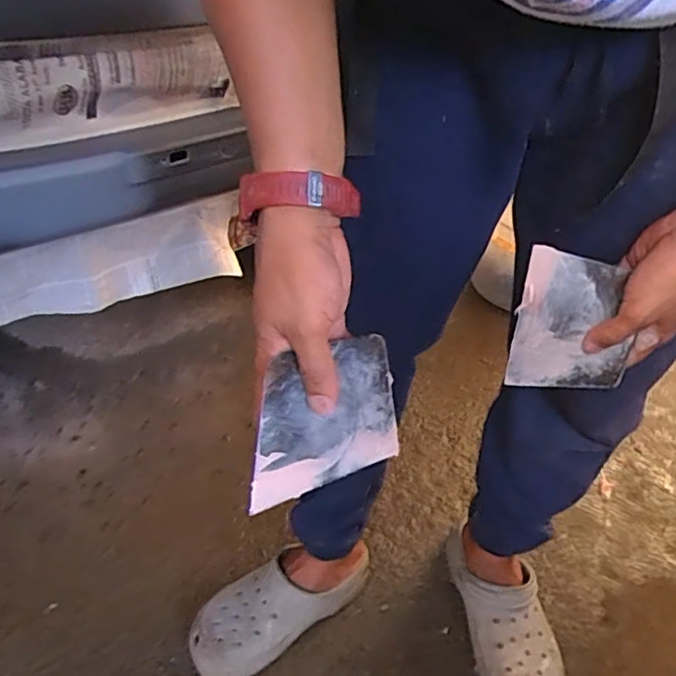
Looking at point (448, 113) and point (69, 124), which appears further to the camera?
point (69, 124)

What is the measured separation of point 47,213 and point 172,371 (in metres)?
0.526

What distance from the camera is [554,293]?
51.3 cm

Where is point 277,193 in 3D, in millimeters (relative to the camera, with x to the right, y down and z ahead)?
(-37, -90, 366)

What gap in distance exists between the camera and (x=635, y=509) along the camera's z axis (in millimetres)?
1066

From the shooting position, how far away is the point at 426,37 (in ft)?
1.506

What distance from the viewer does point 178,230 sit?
1.035 metres

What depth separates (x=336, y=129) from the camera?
387 mm

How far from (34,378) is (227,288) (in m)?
0.480

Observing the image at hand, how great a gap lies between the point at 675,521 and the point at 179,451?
2.975ft

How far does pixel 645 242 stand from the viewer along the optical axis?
19.13 inches

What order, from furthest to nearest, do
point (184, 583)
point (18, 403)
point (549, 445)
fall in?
point (18, 403) → point (184, 583) → point (549, 445)

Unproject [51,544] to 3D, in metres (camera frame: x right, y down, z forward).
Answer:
(-0.447, 0.322, 0.920)

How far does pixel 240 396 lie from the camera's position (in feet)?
3.946

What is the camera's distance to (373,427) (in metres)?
0.447

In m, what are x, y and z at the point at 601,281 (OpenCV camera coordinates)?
(0.221, -0.048, 0.495)

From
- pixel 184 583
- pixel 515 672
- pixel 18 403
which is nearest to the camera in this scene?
pixel 515 672

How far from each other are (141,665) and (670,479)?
979mm

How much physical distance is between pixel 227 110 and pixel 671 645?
105.1 cm

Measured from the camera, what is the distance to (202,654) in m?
0.756

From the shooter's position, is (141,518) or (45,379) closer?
(141,518)

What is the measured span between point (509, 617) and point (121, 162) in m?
0.820

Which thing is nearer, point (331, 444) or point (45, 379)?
point (331, 444)
